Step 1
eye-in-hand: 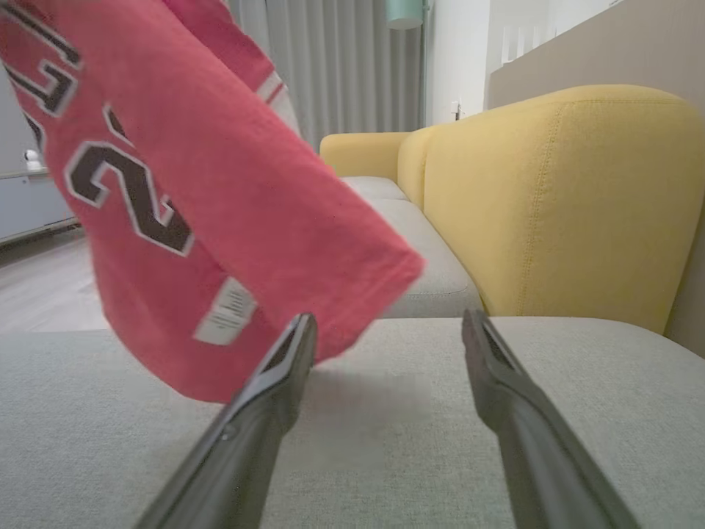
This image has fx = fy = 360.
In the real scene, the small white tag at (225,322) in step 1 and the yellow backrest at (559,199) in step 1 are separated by 0.52 m, point to point.
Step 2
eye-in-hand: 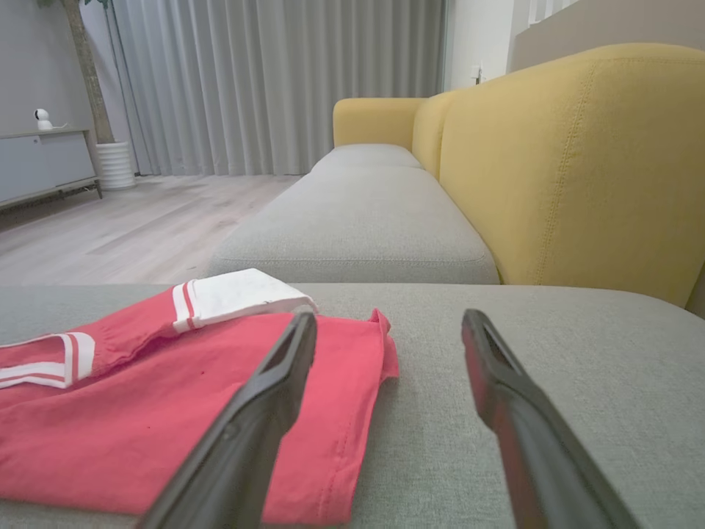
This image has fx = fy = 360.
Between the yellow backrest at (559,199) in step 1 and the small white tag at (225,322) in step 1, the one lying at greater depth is the yellow backrest.
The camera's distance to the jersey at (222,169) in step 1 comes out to 0.21 m.
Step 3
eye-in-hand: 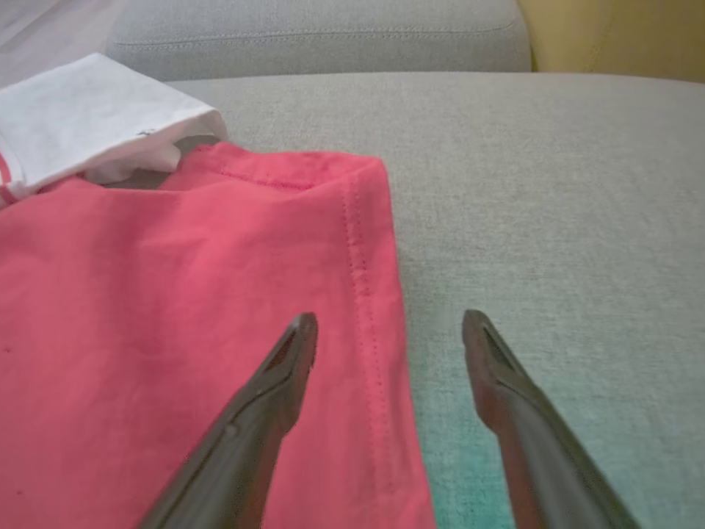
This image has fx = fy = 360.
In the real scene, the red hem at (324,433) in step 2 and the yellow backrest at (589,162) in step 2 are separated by 0.54 m, point to point.
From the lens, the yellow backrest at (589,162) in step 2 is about 0.51 m away.
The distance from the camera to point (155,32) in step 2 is 3.50 m.
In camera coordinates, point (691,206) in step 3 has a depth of 0.17 m.
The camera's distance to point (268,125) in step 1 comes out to 0.22 m.
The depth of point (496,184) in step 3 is 0.19 m.
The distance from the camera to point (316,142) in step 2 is 3.73 m.
